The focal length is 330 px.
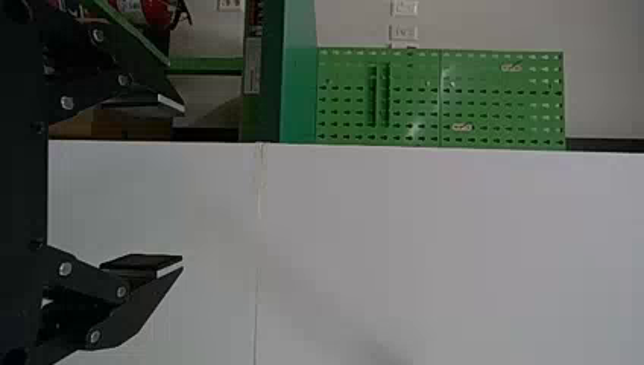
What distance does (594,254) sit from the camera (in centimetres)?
40.1

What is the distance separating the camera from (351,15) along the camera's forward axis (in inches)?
54.64

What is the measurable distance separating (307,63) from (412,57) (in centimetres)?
67.5

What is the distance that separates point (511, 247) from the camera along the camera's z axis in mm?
403

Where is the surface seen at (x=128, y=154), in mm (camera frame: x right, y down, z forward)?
(-248, -39, 420)

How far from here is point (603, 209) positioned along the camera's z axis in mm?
405

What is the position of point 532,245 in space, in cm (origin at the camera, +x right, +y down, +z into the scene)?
(26.1, 7.5, 40.3)

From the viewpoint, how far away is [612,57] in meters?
1.354

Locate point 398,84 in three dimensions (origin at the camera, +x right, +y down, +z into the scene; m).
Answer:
(0.303, -0.392, 1.280)

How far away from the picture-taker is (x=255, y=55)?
53.9 centimetres

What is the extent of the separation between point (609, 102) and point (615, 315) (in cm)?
135.3

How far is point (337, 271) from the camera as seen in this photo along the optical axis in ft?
1.325

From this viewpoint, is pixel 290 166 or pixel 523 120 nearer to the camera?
pixel 290 166

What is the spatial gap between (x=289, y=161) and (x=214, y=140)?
110.3cm

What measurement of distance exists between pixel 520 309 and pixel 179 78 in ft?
4.900

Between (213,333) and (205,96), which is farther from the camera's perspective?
(205,96)

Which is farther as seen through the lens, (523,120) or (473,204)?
(523,120)

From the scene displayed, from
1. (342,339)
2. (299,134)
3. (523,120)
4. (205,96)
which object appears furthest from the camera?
(205,96)

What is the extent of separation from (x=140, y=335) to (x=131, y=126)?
3.047 ft

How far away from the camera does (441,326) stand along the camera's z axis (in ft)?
1.304

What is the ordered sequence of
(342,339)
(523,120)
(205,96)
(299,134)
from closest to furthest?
(342,339)
(299,134)
(523,120)
(205,96)

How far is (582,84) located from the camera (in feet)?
4.418

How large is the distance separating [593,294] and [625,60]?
1483 millimetres
